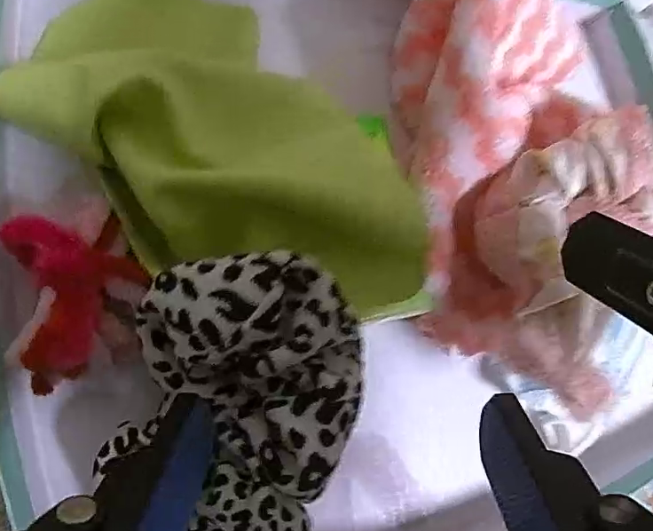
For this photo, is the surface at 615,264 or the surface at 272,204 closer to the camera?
The surface at 615,264
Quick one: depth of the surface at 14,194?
Around 5.8 inches
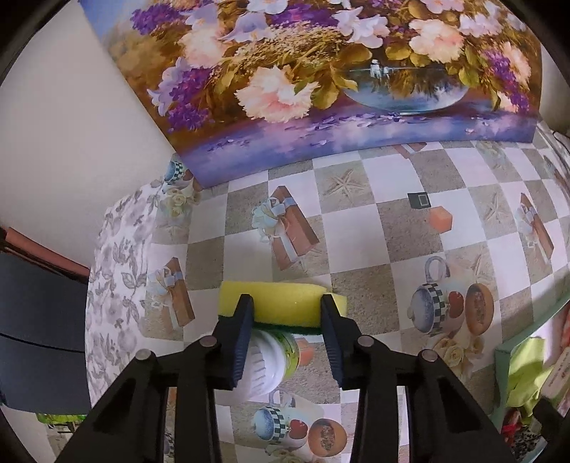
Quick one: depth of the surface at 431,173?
Around 8.2 inches
